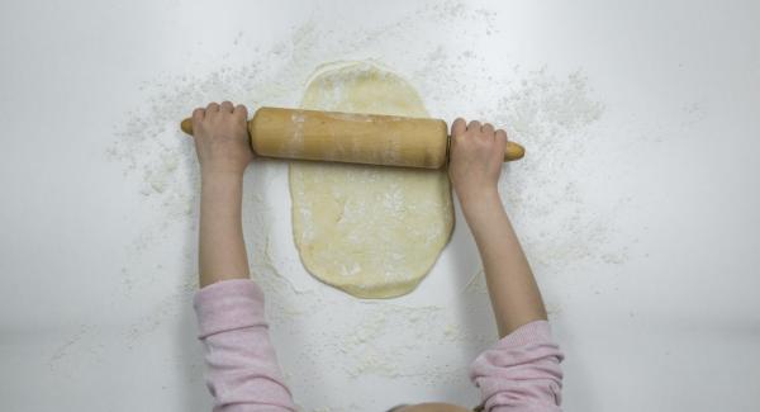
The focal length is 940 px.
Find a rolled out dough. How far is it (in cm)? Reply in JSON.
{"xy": [369, 199], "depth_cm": 118.5}
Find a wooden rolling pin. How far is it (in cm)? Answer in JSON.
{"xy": [351, 138], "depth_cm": 113.6}
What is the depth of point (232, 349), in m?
1.05
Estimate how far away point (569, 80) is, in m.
1.23
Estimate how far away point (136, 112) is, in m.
1.21
